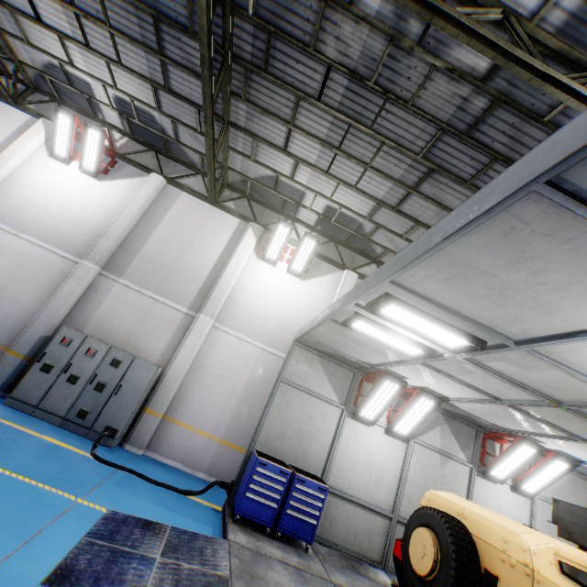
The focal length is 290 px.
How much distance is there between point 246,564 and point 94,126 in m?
12.1

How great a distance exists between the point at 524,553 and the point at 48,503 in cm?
611

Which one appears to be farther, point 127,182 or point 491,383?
point 127,182

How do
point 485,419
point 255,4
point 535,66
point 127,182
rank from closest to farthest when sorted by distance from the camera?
point 535,66 < point 255,4 < point 485,419 < point 127,182

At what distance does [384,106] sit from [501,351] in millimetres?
5755

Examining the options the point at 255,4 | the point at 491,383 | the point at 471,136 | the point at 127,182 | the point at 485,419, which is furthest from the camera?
the point at 127,182

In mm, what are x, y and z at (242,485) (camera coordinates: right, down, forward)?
(-1091, 4120, 6293)

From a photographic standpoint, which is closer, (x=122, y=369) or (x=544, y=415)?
(x=544, y=415)

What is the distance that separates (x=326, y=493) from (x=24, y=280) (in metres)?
10.2

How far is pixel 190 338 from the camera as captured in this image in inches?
357

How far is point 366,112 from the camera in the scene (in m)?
6.95

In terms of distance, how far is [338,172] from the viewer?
8820 millimetres

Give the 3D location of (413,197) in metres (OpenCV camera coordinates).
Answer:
(3.49, -2.80, 8.56)

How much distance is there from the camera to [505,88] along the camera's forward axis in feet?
18.2

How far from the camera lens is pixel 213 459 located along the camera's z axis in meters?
8.43

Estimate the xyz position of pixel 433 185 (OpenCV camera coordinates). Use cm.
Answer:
(379, -292, 796)

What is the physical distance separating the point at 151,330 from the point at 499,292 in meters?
8.99

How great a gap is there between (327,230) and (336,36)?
6.25 meters

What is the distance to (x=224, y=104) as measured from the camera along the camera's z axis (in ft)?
26.5

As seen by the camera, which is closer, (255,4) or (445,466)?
(255,4)

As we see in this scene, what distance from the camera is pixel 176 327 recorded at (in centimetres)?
930

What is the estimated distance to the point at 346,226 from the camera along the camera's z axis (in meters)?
10.8

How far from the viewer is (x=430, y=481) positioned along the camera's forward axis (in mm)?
7738
